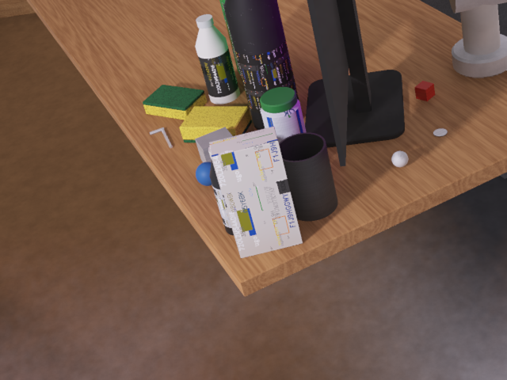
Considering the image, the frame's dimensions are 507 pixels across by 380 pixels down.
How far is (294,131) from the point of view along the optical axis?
1.48 meters

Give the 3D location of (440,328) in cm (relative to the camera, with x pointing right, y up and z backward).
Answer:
(48.2, -35.9, -247.9)

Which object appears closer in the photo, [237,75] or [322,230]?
[322,230]

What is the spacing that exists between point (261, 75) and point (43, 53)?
3005 millimetres

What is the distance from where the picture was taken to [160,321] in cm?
273.7

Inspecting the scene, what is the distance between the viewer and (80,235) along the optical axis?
3170 mm

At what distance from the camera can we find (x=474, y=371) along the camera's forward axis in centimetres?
233.9

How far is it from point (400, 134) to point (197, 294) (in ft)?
4.42

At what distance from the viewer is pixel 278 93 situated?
1.48m

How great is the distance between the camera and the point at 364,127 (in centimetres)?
160.4

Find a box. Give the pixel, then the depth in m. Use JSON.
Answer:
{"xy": [256, 191], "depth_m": 1.347}

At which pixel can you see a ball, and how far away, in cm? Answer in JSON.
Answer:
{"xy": [203, 173], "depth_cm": 155.7}

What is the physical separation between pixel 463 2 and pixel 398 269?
4.017 feet

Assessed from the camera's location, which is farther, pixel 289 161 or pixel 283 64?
pixel 283 64

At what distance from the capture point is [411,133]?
1579 millimetres

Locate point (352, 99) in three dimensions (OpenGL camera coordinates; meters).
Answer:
(0.174, 0.160, -1.687)

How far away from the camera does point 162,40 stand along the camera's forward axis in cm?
207.4

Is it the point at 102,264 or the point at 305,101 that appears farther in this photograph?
the point at 102,264

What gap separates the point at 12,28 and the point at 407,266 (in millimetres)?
2801
